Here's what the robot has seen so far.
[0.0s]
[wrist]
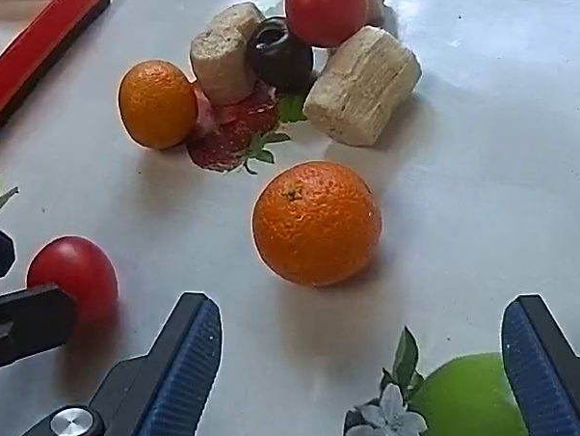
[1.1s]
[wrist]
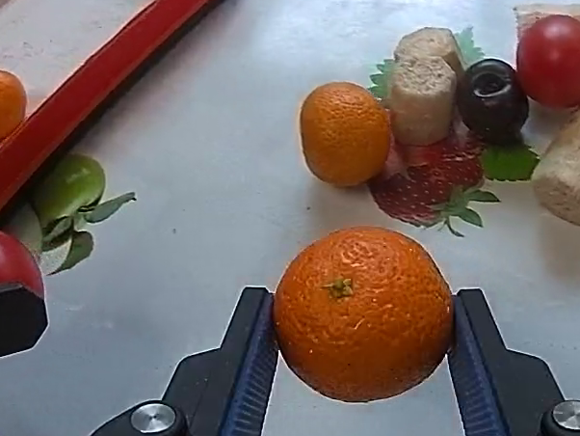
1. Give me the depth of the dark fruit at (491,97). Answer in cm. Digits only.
19.3
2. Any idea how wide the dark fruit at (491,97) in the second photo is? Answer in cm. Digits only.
2.3
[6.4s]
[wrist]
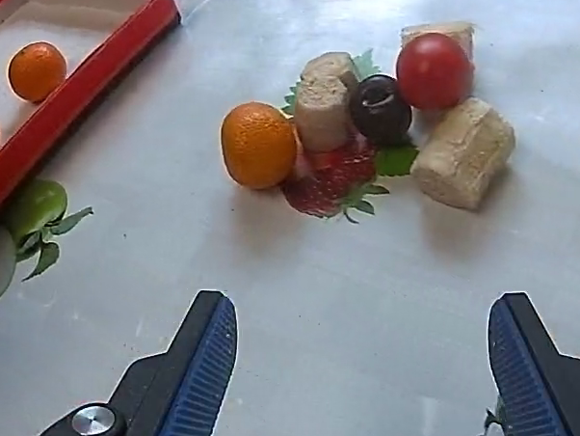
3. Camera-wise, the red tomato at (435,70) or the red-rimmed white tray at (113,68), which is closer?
red tomato
